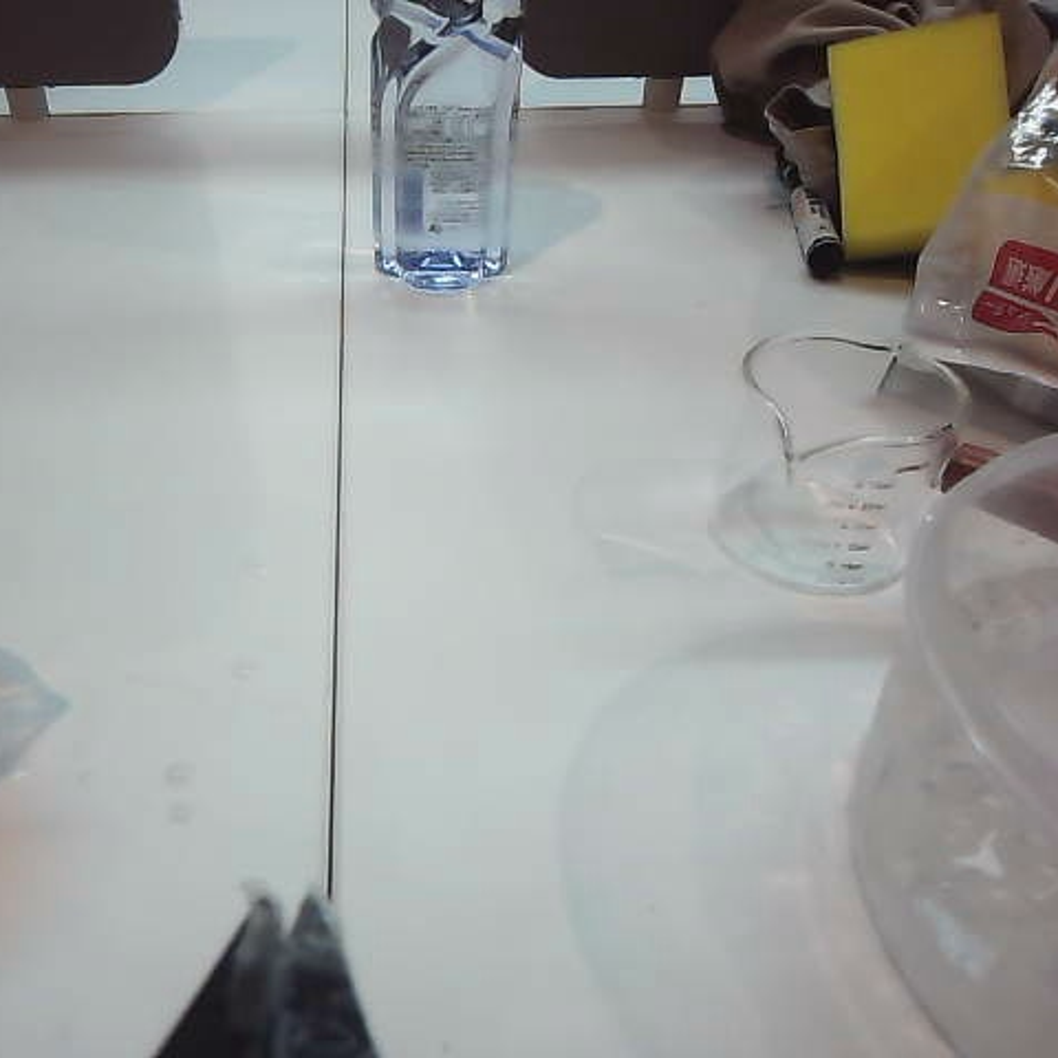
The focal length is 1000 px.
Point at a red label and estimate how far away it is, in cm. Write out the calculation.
Position in the image: (1030, 296)
Edge pixels: (1023, 331), (1043, 250)
Size in pixels = sqrt((1043 - 1023)^2 + (331 - 250)^2) = 83 px
Real size: about 2.6 cm
Depth = focal length * real size / size in pixels = 1000 * 2.6 / 83 = 31.3 cm
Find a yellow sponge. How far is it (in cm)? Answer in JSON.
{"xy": [918, 93], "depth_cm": 43.8}
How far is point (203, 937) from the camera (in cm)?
21.1
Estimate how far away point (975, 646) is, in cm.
17.8
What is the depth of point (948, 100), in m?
0.43
